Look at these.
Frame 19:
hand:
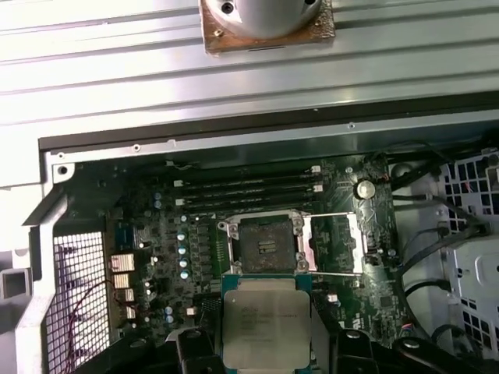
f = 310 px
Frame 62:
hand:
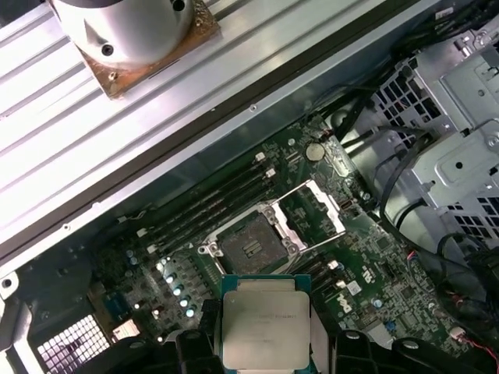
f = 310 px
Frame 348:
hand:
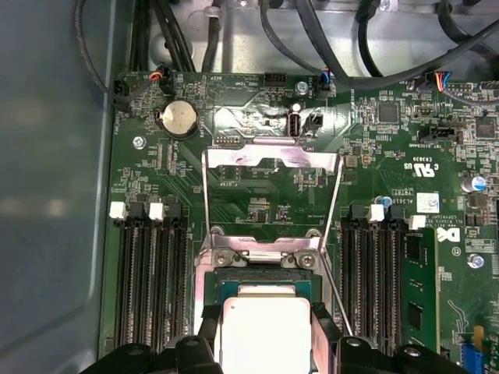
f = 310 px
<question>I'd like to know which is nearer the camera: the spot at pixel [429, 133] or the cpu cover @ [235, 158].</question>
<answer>The cpu cover @ [235, 158]</answer>
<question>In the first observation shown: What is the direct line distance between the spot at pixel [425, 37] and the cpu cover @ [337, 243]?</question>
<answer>About 27.2 cm</answer>
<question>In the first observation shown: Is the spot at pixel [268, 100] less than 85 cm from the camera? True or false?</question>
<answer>True</answer>
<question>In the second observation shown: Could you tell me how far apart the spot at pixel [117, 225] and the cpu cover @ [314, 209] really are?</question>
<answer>About 20.4 cm</answer>
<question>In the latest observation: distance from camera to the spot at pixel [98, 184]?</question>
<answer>About 17.0 cm</answer>
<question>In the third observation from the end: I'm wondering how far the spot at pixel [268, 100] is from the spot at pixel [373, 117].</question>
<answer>About 19.5 cm</answer>
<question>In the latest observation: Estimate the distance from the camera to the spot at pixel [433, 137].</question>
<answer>About 17.5 cm</answer>
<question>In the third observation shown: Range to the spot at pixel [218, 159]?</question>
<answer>About 13.4 cm</answer>
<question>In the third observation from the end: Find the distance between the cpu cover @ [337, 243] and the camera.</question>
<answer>About 33.7 cm</answer>
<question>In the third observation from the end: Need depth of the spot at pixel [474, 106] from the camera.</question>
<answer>About 19.2 cm</answer>
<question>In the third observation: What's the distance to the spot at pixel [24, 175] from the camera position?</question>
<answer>About 11.4 cm</answer>
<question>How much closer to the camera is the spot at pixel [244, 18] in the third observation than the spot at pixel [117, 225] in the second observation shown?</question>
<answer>10.2 cm</answer>
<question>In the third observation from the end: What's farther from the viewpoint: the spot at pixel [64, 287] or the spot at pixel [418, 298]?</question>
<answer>The spot at pixel [418, 298]</answer>
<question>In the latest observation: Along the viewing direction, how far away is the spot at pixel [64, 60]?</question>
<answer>About 13.7 cm</answer>
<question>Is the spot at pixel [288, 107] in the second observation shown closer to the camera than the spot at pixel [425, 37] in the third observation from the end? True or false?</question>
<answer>True</answer>
